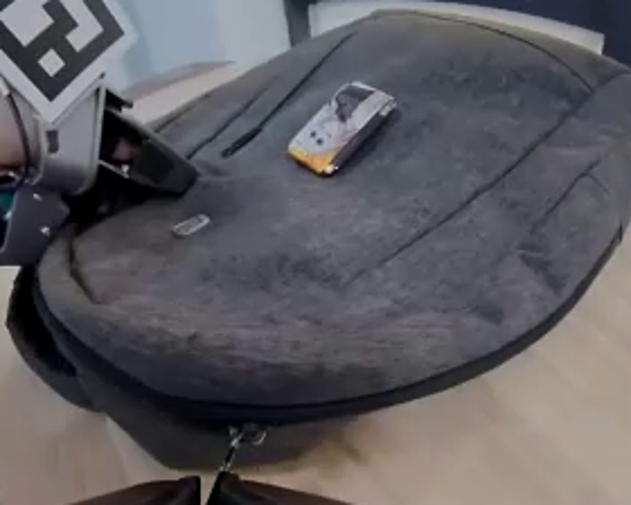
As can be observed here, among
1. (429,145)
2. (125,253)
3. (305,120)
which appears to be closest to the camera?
(125,253)

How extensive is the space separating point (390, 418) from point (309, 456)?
37 mm

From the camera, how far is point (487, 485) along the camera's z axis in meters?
0.112

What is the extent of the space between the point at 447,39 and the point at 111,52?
22.9 centimetres

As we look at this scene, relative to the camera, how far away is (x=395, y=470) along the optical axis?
4.60 inches

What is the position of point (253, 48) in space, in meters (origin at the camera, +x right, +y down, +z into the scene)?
(-0.162, -0.649, 1.019)

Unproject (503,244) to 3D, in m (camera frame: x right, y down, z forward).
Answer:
(0.080, -0.005, 0.145)

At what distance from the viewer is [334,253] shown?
0.155 metres

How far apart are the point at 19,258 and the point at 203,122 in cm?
20.0

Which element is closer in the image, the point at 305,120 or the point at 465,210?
the point at 465,210

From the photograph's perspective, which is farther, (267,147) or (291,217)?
(267,147)

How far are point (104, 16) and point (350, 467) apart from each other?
0.215 meters

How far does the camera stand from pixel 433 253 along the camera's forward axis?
150 millimetres

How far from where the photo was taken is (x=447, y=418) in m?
0.134

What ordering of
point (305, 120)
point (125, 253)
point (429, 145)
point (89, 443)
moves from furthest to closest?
point (305, 120)
point (429, 145)
point (125, 253)
point (89, 443)

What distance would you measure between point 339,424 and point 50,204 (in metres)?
0.173

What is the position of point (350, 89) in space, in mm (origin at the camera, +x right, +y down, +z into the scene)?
(27, -109, 230)

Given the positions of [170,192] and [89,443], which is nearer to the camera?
[89,443]

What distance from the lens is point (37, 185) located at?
12.5cm

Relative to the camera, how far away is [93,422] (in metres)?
0.126

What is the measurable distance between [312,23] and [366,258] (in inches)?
46.99

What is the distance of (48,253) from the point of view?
146 millimetres

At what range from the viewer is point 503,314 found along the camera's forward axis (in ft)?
0.393
